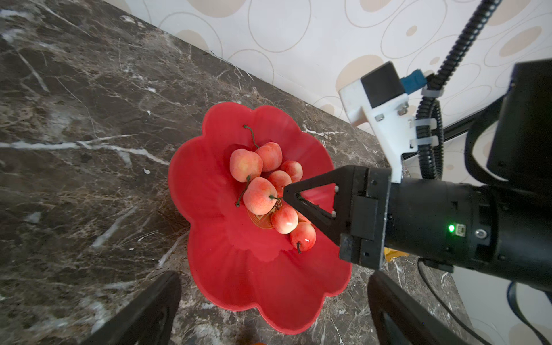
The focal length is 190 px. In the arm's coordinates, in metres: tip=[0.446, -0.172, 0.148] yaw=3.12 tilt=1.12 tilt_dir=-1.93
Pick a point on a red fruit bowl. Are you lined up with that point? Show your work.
Red fruit bowl: pixel (248, 268)
Spot straight below the gripper: (213, 288)
Gap right in the image ≈ 0.047 m
Gap up in the image ≈ 0.019 m
Image right, in the arm's axes = (cos(yaw), sin(yaw)) = (cos(3.12), sin(3.12)) = (-1.000, 0.022)
Image up, in the arm's axes = (-sin(yaw), cos(yaw)) = (-0.022, -1.000)
Move = gap right · image right + gap up · image up = 0.047 · (-1.000, 0.022) + 0.019 · (-0.022, -1.000) = (-0.047, -0.018) m
New position = tip + move = (0.446, -0.172) + (-0.047, -0.018) = (0.399, -0.190) m
Distance to move = √((-0.047)² + (-0.018)²) = 0.050 m
Lined up (within 0.02 m)? 0.050 ≥ 0.02, so no
